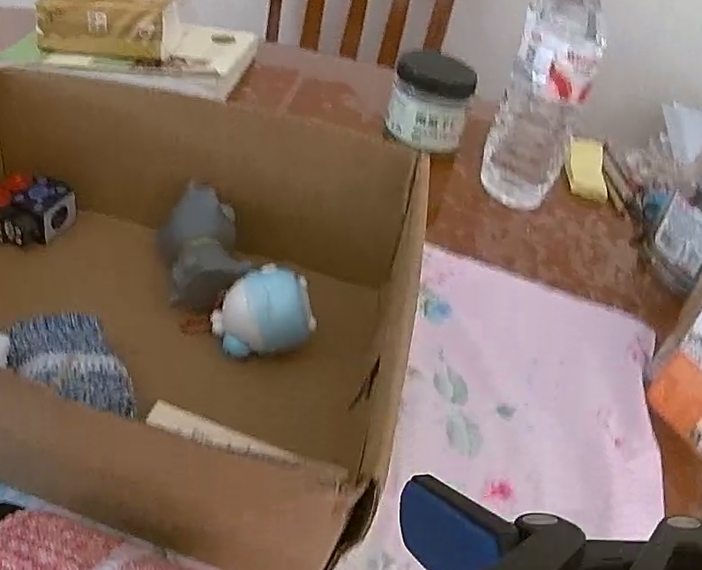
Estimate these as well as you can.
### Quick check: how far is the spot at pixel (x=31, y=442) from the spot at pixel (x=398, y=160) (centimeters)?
about 24.0cm

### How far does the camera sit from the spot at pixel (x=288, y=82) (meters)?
about 0.637m

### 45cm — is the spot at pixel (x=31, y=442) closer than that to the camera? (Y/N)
Y

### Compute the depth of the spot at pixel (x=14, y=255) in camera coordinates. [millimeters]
about 380mm

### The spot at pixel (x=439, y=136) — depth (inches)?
about 21.8in

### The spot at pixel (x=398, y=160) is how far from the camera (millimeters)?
about 362mm

